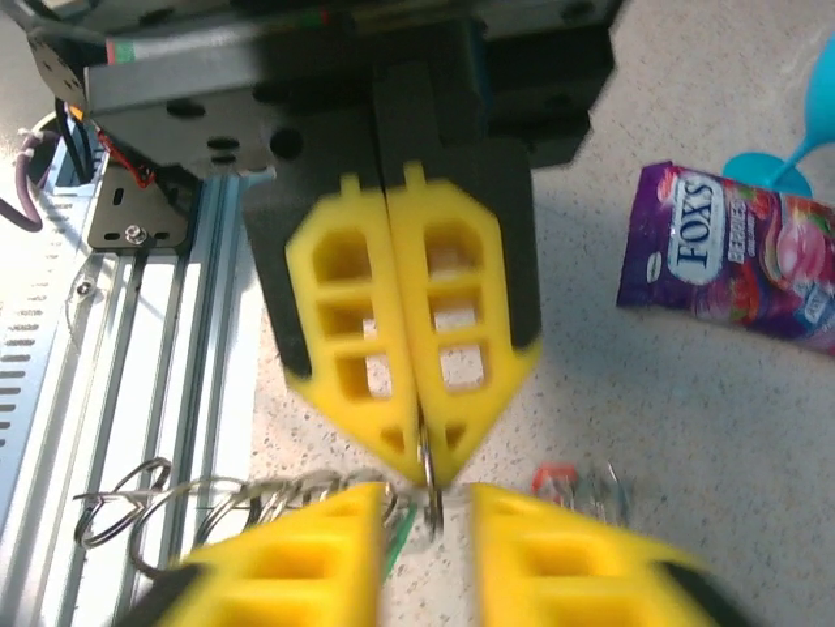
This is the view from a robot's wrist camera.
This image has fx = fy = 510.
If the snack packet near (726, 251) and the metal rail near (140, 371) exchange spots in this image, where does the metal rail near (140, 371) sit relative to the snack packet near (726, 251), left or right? Right.
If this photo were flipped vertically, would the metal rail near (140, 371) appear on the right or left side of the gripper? Left.
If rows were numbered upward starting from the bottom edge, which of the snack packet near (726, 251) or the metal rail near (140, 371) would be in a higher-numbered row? The snack packet.
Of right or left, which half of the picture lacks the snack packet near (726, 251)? Left.
